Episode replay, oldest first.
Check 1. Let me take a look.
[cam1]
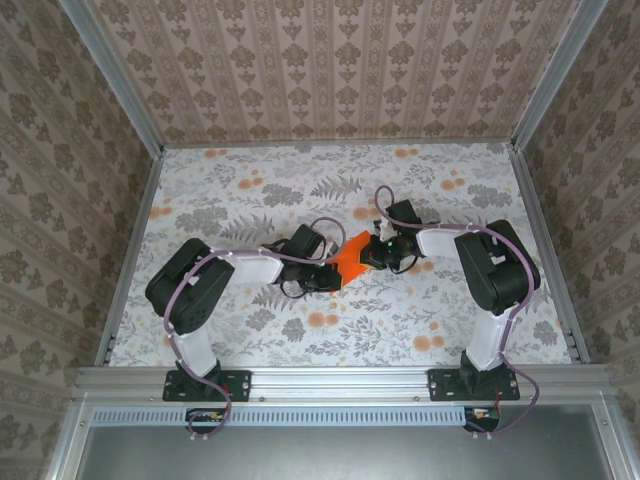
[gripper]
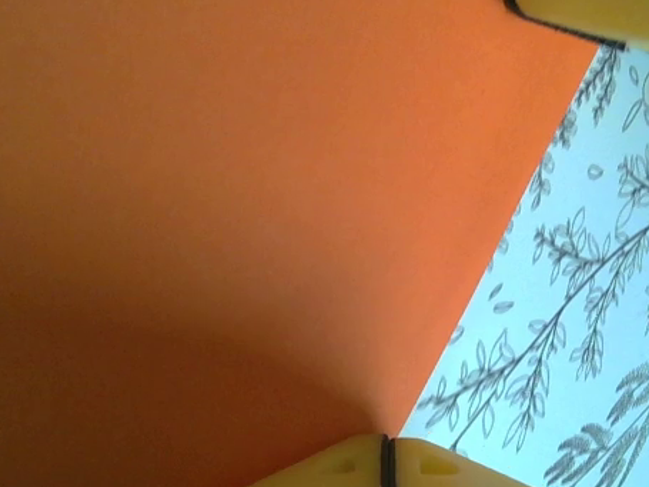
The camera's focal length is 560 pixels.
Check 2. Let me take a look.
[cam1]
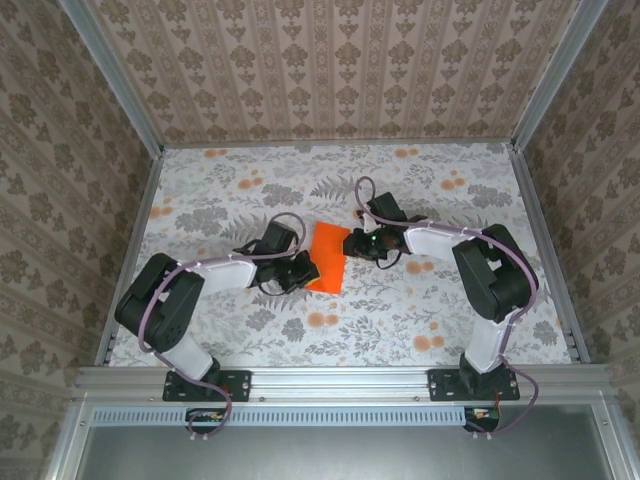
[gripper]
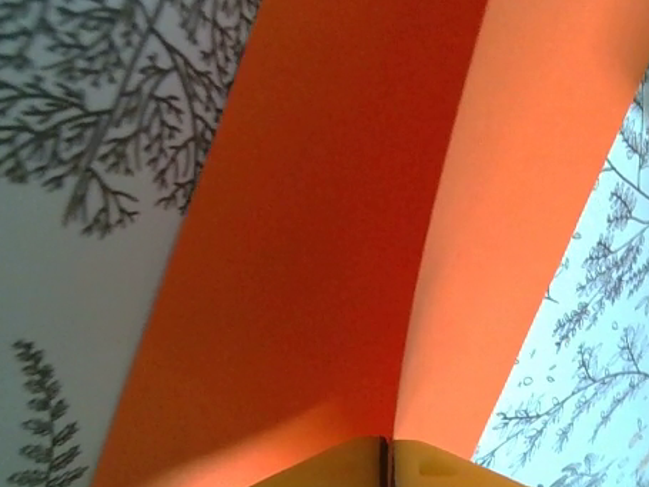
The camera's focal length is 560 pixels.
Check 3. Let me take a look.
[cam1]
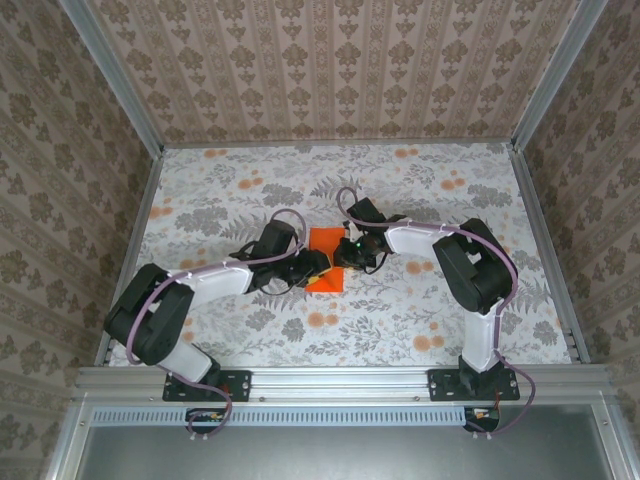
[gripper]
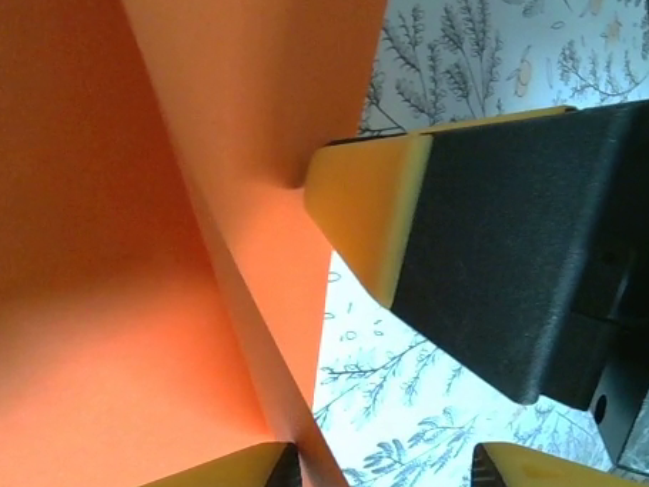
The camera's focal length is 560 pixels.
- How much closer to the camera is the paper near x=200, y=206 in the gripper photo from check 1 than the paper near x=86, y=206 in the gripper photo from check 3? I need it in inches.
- 1.5in.
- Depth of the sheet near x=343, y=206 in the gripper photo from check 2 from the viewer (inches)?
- 3.7in.
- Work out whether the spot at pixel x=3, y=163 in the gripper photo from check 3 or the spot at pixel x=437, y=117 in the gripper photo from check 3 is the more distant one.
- The spot at pixel x=437, y=117 in the gripper photo from check 3.
